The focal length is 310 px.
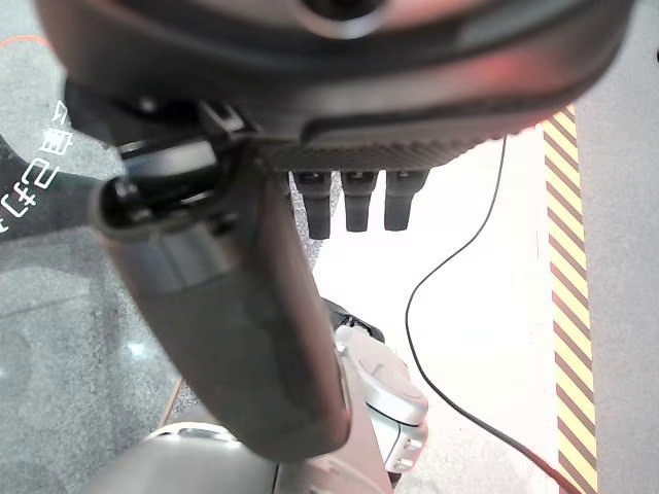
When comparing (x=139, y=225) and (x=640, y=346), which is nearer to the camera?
(x=139, y=225)

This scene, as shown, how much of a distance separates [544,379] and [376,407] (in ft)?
2.351

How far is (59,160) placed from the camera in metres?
0.217

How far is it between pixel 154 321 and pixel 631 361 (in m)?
1.209

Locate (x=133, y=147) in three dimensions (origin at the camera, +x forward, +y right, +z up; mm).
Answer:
(52, -33, 18)

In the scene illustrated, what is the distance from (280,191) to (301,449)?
71 mm

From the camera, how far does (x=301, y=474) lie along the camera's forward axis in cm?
11.1

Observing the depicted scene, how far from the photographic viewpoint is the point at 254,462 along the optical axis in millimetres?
110

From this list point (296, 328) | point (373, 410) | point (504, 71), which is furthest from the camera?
point (373, 410)

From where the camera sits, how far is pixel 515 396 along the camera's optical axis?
0.787m

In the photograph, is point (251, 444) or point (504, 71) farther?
point (251, 444)

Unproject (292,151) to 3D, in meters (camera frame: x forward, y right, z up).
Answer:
(0.065, -0.008, 0.022)

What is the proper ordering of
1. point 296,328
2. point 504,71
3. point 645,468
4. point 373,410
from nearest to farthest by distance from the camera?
1. point 504,71
2. point 296,328
3. point 373,410
4. point 645,468

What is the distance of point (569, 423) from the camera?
0.811 metres

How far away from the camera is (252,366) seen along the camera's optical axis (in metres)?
0.070

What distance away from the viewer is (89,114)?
0.051m

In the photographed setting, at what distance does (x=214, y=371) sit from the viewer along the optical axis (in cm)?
6.9

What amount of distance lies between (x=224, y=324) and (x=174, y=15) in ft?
0.166

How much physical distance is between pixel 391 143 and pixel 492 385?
2.976 ft

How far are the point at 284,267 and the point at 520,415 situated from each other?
949mm

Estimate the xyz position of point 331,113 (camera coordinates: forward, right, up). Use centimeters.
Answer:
(5.4, 0.0, 2.5)

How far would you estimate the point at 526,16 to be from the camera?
0.140 feet
